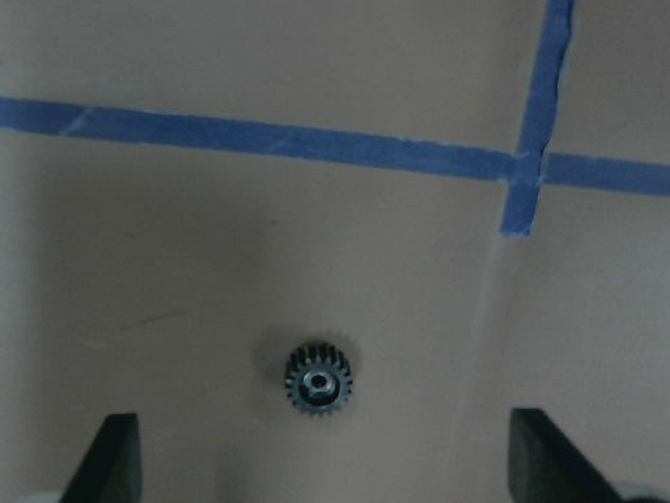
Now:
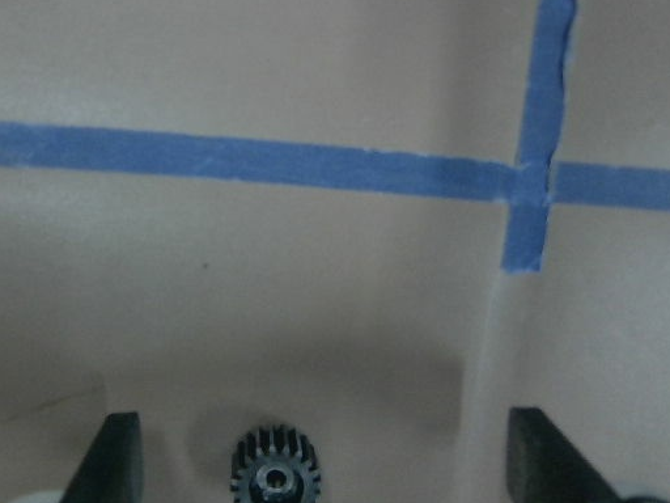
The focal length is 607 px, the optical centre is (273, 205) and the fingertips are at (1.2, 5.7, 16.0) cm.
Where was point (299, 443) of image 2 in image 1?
[337, 356]
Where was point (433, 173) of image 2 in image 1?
[451, 158]
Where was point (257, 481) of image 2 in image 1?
[304, 382]
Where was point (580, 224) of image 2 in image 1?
[563, 201]
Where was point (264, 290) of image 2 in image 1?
[317, 242]
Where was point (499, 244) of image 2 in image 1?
[499, 214]
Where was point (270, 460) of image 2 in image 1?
[315, 367]
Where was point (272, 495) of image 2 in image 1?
[315, 394]
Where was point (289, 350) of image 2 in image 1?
[333, 287]
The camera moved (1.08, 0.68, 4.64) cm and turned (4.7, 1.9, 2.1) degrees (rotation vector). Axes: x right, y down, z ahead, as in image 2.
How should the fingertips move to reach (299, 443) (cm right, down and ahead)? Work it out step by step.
Match in image 1: (337, 356)
Lens distortion: small
Corrected for the turn = (337, 356) rotated by (-4.7, -1.9, -2.1) degrees = (325, 407)
Disparity in y = 407 - 443 = -36 px
Pixels from centre = 407 - 205 = 202 px
Depth = (focal length · move down - pixels from centre · move ahead) / disparity = (607 · 0.68 - 202 · 4.64) / (-36) = (412.76 - 937.28) / (-36) = -524.52 / (-36) = 14.6 cm
Right of the camera = (x - centre x) · depth / focal length = (299 - 273) · 14.6 / 607 = 0.6 cm
Down from the camera = (y - centre y) · depth / focal length = (443 - 205) · 14.6 / 607 = 5.7 cm
From the fingertips = (right, down, depth) - fingertips = (0.6, 5.7, 14.6) - (1.2, 5.7, 16.0) = (-0.6, 0.0, -1.4) cm
Between the fingers? yes
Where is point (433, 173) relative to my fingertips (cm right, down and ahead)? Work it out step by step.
Match in image 1: (451, 158)
Lens distortion: small
Corrected for the turn = (451, 158) rotated by (-4.7, -1.9, -2.1) degrees = (428, 202)
Disparity in y = 202 - 173 = 29 px
Pixels from centre = 202 - 205 = -3 px
Depth = (focal length · move down - pixels from centre · move ahead) / disparity = (607 · 0.68 - (-3) · 4.64) / 29 = (412.76 - (-13.92)) / 29 = 426.68 / 29 = 14.7 cm
Right of the camera = (x - centre x) · depth / focal length = (433 - 273) · 14.7 / 607 = 3.9 cm
Down from the camera = (y - centre y) · depth / focal length = (173 - 205) · 14.7 / 607 = -0.8 cm
From the fingertips = (right, down, depth) - fingertips = (3.9, -0.8, 14.7) - (1.2, 5.7, 16.0) = (2.7, -6.5, -1.3) cm
Between the fingers? no
